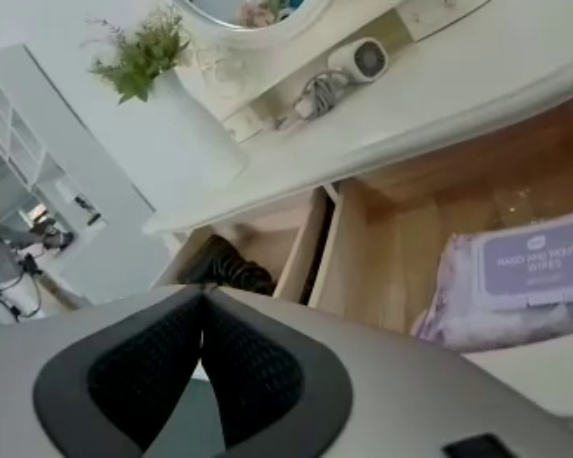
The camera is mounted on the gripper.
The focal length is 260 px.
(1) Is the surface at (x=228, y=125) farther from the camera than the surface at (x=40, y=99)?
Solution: no
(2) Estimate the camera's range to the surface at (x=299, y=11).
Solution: The camera is 18.4 in from the surface at (x=299, y=11).
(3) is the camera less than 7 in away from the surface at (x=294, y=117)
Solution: no
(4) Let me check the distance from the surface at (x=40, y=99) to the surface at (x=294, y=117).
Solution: I get 52.6 in.
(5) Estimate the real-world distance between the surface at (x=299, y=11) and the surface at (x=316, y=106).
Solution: Straight line: 11.0 in.
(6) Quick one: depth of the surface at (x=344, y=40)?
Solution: Estimated at 16.5 in.
